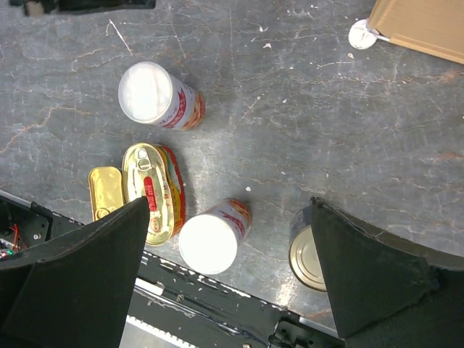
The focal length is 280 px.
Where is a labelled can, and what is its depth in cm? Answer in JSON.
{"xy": [154, 98], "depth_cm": 30.4}
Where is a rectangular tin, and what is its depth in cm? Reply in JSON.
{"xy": [143, 168], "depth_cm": 40.1}
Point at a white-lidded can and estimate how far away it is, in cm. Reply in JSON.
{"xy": [212, 235], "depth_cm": 30.0}
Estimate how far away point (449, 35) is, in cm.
29.6
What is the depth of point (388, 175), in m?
0.37
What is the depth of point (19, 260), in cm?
7.2
